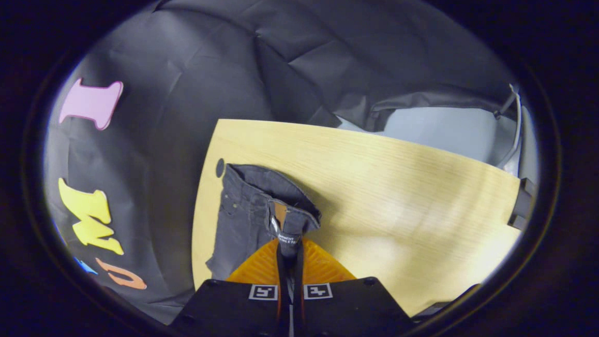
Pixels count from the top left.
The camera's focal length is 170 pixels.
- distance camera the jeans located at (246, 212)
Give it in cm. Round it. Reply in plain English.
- 27 cm from the camera.
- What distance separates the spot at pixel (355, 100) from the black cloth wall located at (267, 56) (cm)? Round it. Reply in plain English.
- approx 54 cm
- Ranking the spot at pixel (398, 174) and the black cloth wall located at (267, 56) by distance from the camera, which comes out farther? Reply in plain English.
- The black cloth wall located at (267, 56) sits farther back.
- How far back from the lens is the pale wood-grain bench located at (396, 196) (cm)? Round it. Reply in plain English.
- Roughly 15 cm.
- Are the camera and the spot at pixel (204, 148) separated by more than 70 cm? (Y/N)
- N
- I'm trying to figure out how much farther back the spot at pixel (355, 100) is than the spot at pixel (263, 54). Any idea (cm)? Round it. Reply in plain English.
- About 33 cm further away.
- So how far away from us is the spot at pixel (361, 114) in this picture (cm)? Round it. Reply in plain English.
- 90 cm or so.
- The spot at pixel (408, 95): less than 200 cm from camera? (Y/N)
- Y
